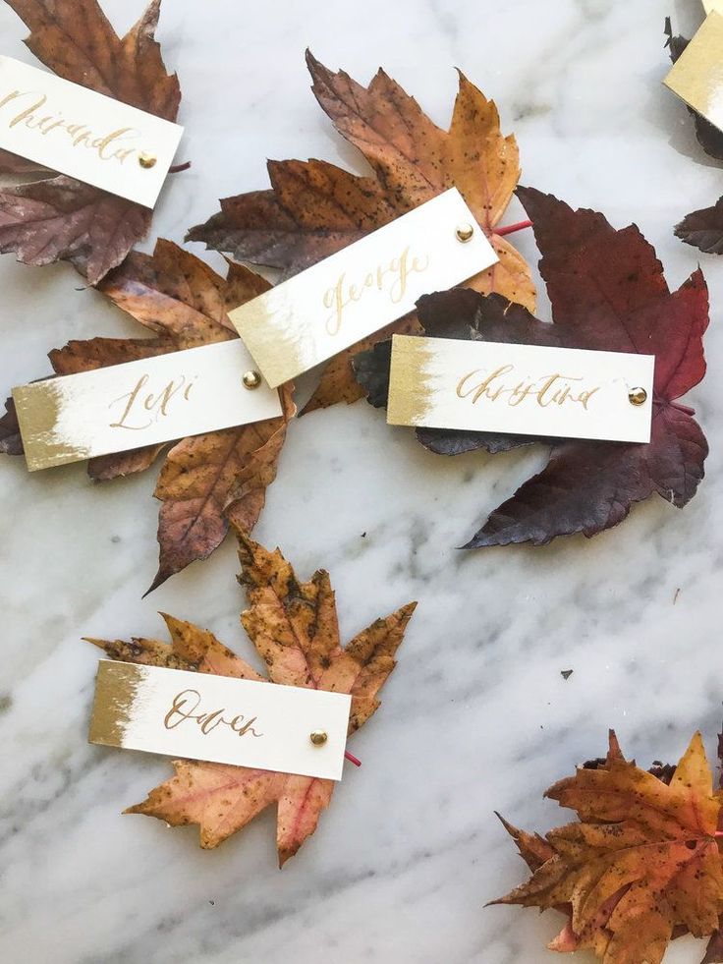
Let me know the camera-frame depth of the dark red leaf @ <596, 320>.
Somewhere near 39.7 centimeters.
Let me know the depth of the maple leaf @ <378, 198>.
Somewhere near 40.2 centimeters.
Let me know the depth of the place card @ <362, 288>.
Somewhere near 40.1 centimeters.
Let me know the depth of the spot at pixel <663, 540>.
Somewhere near 41.2 centimeters.
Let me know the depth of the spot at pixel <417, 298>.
Somewhere near 40.1 centimeters.
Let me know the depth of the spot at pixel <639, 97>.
Somewhere near 42.2 centimeters.
